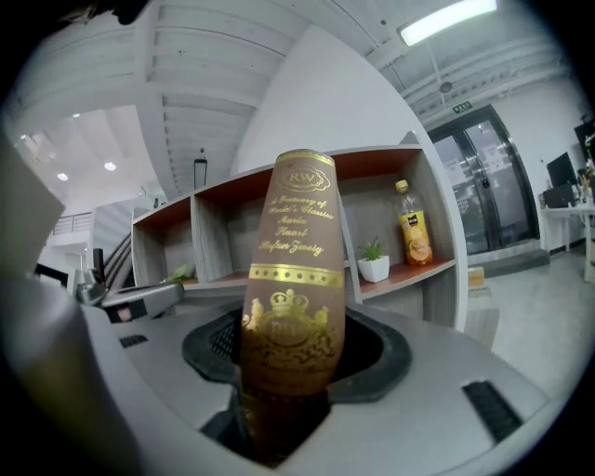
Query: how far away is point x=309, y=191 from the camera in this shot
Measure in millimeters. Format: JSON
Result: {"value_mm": 92}
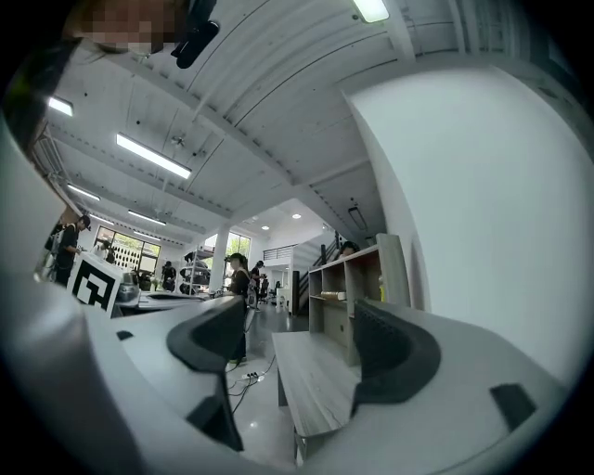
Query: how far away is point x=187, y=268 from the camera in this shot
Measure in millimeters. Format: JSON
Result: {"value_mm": 3129}
